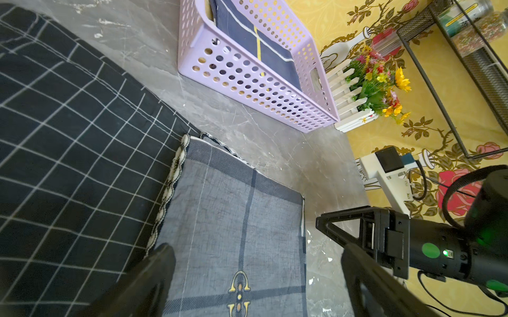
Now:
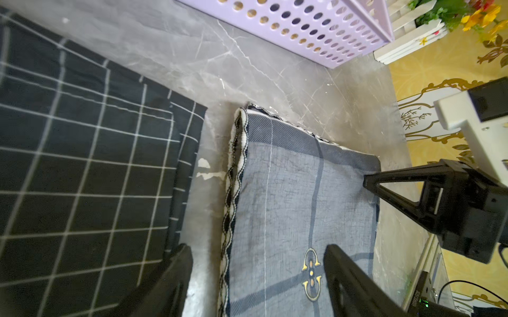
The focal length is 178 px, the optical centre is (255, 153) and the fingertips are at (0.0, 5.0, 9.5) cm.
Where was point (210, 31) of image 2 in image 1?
[239, 109]
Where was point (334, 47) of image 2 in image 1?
[305, 121]
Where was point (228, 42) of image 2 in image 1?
[247, 116]
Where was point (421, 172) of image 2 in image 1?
[358, 211]
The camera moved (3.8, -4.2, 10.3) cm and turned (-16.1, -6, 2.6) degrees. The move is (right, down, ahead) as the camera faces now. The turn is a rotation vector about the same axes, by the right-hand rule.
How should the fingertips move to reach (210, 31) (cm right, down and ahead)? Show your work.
In image 1: (239, 109)
Lens distortion: small
With the camera's turn undone = (239, 109) rotated by (16.1, 6, -2.6) degrees = (254, 51)
Parallax in x = 254 - 210 = 44 px
Pixels from centre = 254 - 255 = -1 px
Depth = (focal length * move right - pixels from centre * move ahead) / parallax = (178 * 3.8 - (-1) * 10.3) / 44 = (676.4 - (-10.3)) / 44 = 686.7 / 44 = 15.6 cm
Right of the camera: about -3.9 cm
Down from the camera: about -10.1 cm
From the fingertips = (right, down, depth) - fingertips = (-3.9, -10.1, 15.6) - (0.0, 5.0, 9.5) = (-3.9, -15.1, 6.1) cm
Would closing now pinch that exact spot? no
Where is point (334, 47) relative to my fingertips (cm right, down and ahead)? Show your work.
In image 1: (305, 121)
Lens distortion: small, but non-square pixels can throw off triangulation
Depth: about 22.6 cm
Right of the camera: about 10.0 cm
Down from the camera: about -12.7 cm
From the fingertips = (right, down, depth) - fingertips = (10.0, -12.7, 22.6) - (0.0, 5.0, 9.5) = (10.0, -17.7, 13.1) cm
Would closing now pinch that exact spot? no
